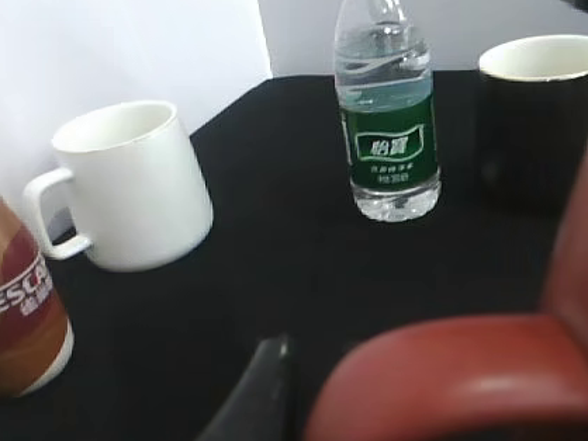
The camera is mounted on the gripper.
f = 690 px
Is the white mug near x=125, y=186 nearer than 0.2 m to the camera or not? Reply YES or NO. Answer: NO
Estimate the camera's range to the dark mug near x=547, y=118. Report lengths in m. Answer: It's about 0.413 m away.
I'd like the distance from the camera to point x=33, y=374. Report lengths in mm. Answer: 364 mm from the camera.
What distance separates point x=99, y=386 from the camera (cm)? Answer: Roughly 36.2 cm.
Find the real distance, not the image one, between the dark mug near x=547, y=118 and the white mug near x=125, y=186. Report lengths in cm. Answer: Around 26.3 cm, point to point.
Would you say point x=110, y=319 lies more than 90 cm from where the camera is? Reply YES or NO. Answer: NO
